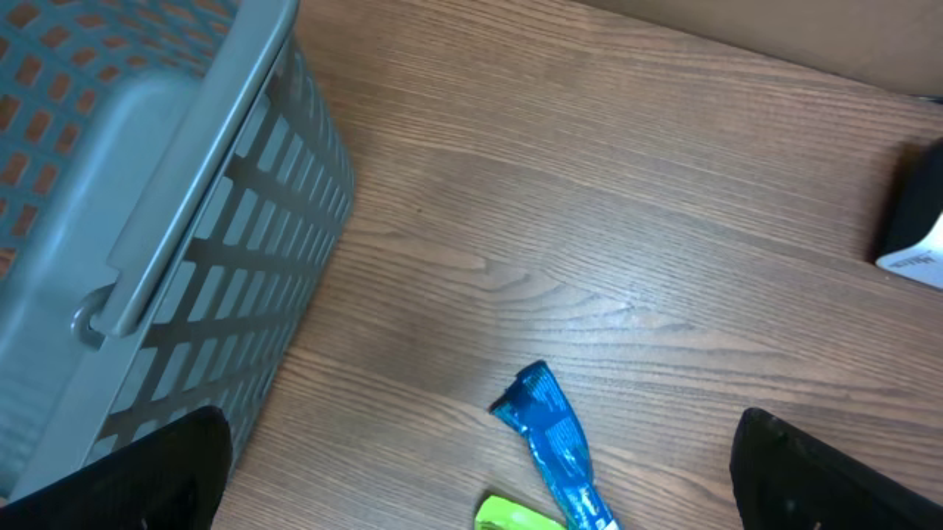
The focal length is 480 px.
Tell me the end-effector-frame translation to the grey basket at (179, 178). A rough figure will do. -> left by 9 centimetres; up by 3 centimetres; forward by 7 centimetres
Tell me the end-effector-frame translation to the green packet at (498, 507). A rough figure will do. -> right by 2 centimetres; down by 28 centimetres; forward by 19 centimetres
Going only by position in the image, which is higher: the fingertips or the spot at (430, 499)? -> the fingertips
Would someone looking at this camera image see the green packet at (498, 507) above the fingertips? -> no
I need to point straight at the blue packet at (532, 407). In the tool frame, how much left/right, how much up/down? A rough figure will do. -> right by 5 centimetres; down by 20 centimetres
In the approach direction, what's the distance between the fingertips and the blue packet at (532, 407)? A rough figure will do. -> 22 centimetres
